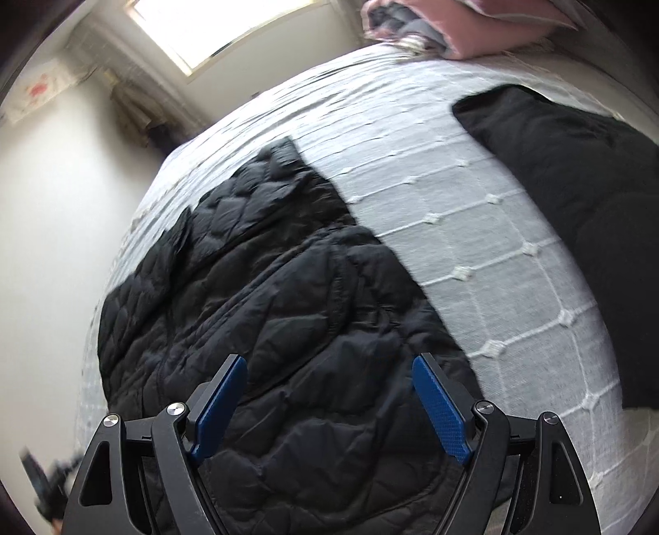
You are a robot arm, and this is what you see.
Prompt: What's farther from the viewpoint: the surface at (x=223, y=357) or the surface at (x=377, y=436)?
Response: the surface at (x=223, y=357)

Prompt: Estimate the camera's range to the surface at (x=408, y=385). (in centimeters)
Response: ~14.7 cm

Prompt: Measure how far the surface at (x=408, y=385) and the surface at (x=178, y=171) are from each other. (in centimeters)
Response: ~114.9 cm

